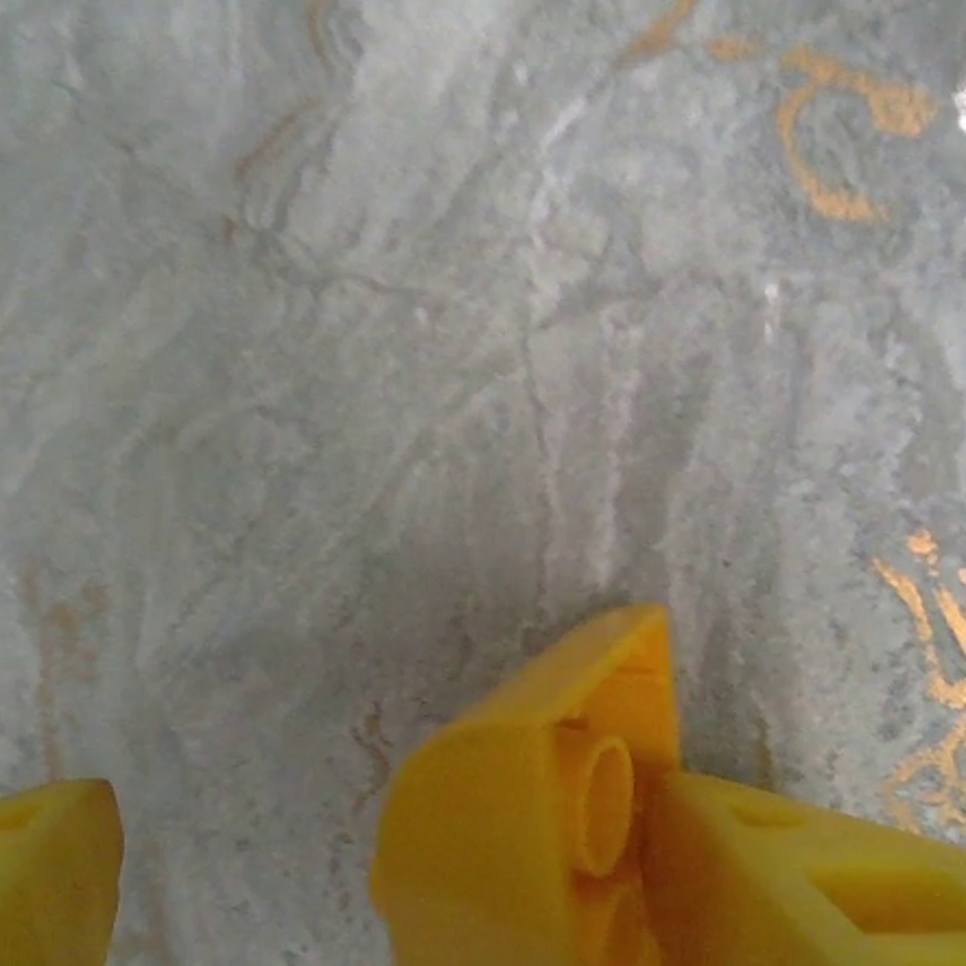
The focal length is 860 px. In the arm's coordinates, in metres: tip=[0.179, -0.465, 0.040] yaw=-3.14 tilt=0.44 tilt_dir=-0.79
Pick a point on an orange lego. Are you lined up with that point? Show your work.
Orange lego: pixel (564, 879)
Going straight down, the gripper lands at: (423, 755)
Error right in the picture ≈ 0.021 m
Error up in the picture ≈ 0.007 m (measured in the arm's xy plane; from this camera angle, the point appears below the landing spot)
Picture right, in the arm's axes = (cos(yaw), sin(yaw)) = (cos(-3.14), sin(-3.14)) = (-1.000, -0.002)
Picture up, in the arm's axes = (-sin(yaw), cos(yaw)) = (0.002, -1.000)
Move = error right · picture right + error up · picture up = 0.021 · (-1.000, -0.002) + 0.007 · (0.002, -1.000) = (-0.021, -0.007) m
Target = tip + move = (0.179, -0.465) + (-0.021, -0.007) = (0.158, -0.472) m
Distance to move = √((-0.021)² + (-0.007)²) = 0.022 m
Lined up (within 0.02 m)? 0.022 ≥ 0.02, so no
